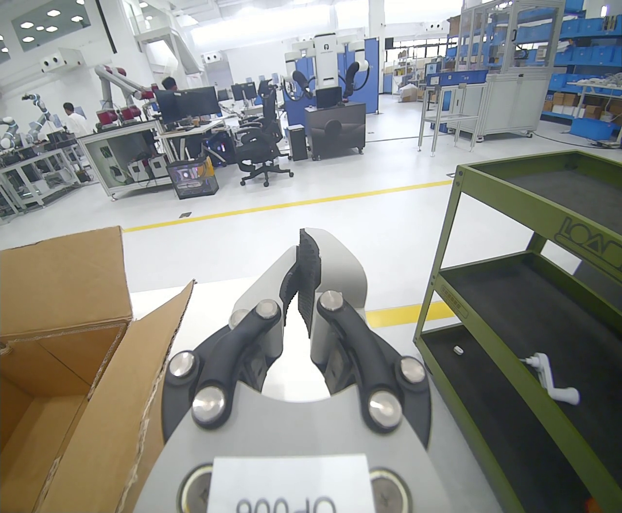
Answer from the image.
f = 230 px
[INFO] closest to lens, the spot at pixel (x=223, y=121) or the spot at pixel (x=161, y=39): The spot at pixel (x=223, y=121).
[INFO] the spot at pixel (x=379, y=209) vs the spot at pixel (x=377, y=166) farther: The spot at pixel (x=377, y=166).
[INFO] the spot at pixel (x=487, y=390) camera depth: 69 cm.
